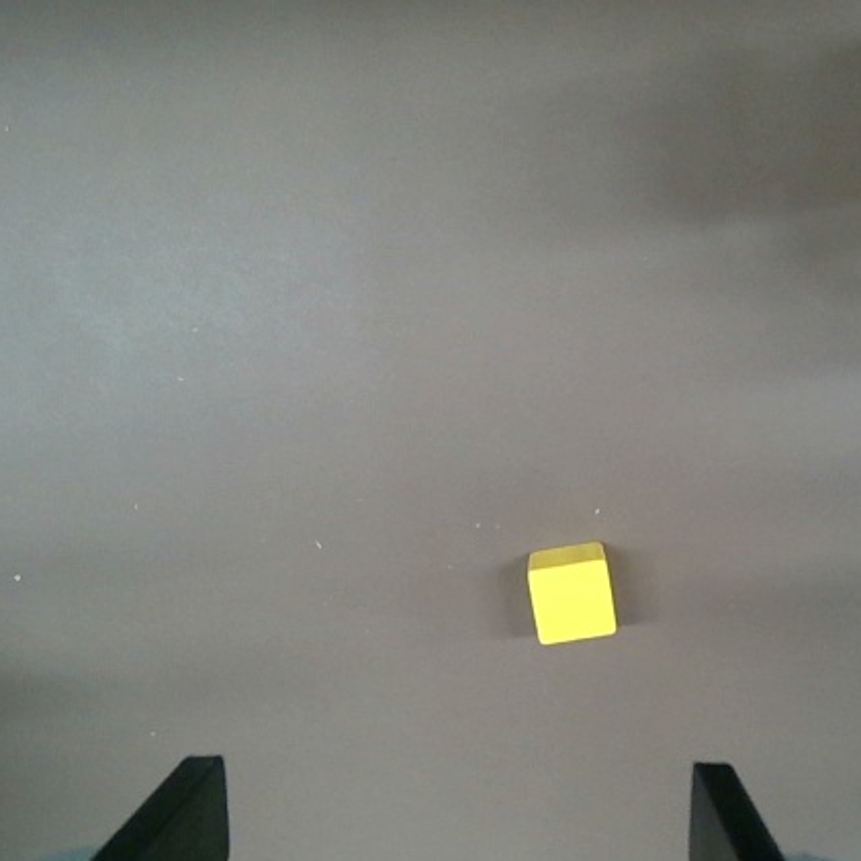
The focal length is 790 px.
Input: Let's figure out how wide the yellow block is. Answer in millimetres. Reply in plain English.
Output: That'd be about 50 mm.
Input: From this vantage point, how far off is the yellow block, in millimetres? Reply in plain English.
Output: Roughly 487 mm from the viewpoint.
